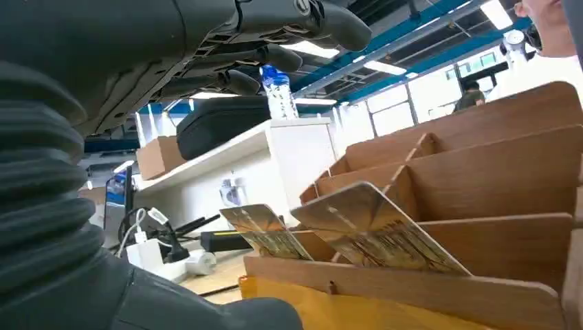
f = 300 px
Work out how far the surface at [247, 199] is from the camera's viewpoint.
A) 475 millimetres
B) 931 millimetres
B
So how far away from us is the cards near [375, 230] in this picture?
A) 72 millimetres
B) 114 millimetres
B
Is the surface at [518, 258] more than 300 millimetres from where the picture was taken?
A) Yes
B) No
B
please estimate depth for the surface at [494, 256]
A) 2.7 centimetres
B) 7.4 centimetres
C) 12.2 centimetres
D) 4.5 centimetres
C
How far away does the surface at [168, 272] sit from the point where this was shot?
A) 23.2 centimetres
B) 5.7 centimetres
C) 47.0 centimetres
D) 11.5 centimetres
C
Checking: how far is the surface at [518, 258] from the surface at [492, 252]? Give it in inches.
0.4 inches
